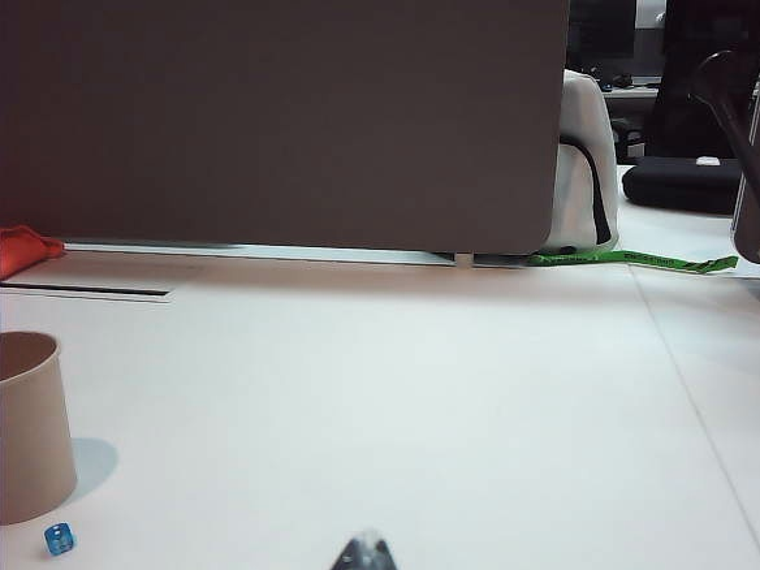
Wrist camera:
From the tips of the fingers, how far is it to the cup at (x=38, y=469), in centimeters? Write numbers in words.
thirty-two centimetres
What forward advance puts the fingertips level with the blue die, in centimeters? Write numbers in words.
fourteen centimetres
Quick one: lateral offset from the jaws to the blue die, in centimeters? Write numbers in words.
left nineteen centimetres
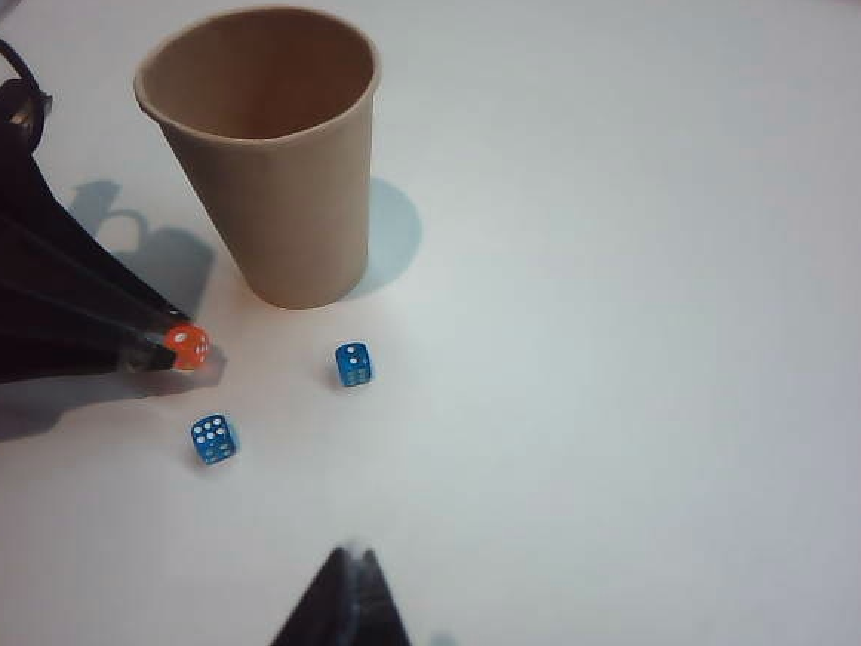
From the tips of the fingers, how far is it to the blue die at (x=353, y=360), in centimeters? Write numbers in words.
fifteen centimetres
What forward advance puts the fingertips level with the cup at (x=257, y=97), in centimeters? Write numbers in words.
nineteen centimetres
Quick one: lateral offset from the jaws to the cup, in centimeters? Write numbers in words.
left six centimetres
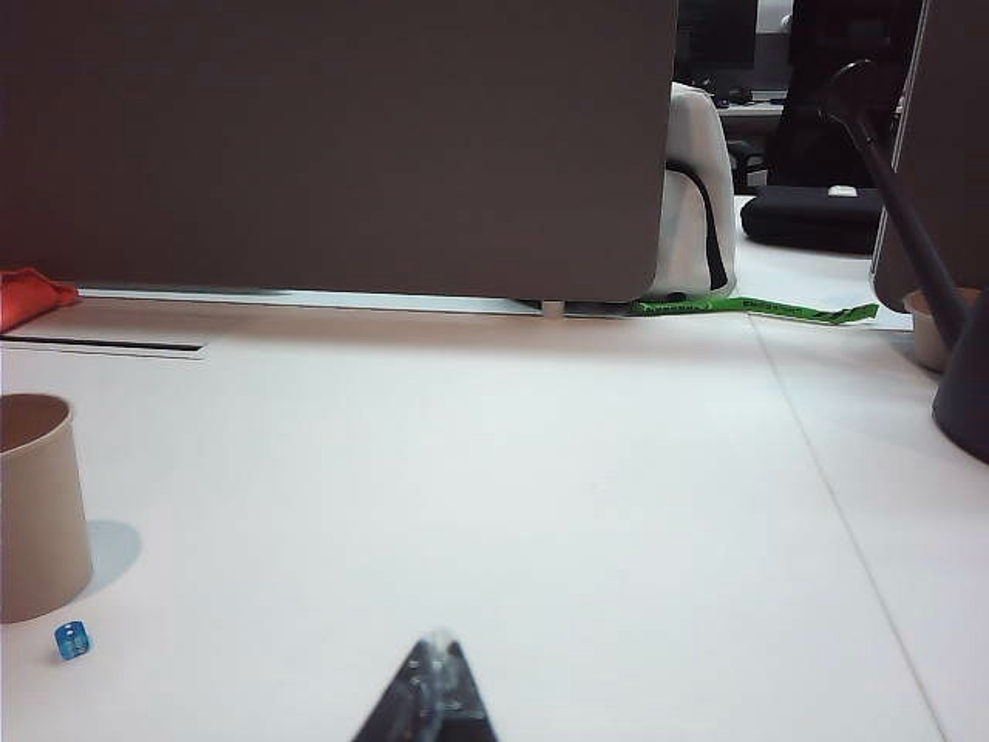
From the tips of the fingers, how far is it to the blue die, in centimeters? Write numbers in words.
thirty centimetres
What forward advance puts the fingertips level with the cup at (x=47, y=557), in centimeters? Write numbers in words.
seventeen centimetres
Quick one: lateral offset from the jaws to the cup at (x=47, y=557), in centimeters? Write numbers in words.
left twenty-one centimetres
